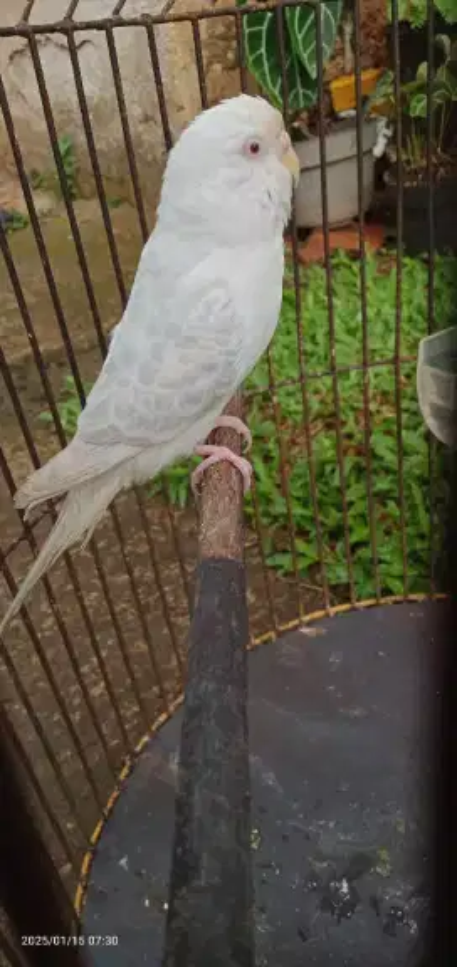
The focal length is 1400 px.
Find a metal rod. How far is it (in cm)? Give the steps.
Location: (301, 348)
Edges: (281, 10), (326, 605)
Apparent size = √((326 − 281)² + (605 − 10)²) = 597 px
Real size ≈ 28.9 cm
Distance from the camera = focal length × real size / apparent size = 1400 × 28.9 / 597 = 67.8 cm
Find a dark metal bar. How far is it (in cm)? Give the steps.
Location: (120, 282)
Edges: (69, 36), (175, 640)
Apparent size = √((175 − 69)² + (640 − 36)²) = 613 px
Real size ≈ 25.2 cm
Distance from the camera = focal length × real size / apparent size = 1400 × 25.2 / 613 = 57.6 cm
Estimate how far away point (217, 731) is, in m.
0.376
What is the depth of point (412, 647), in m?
0.655
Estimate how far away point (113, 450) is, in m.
0.555
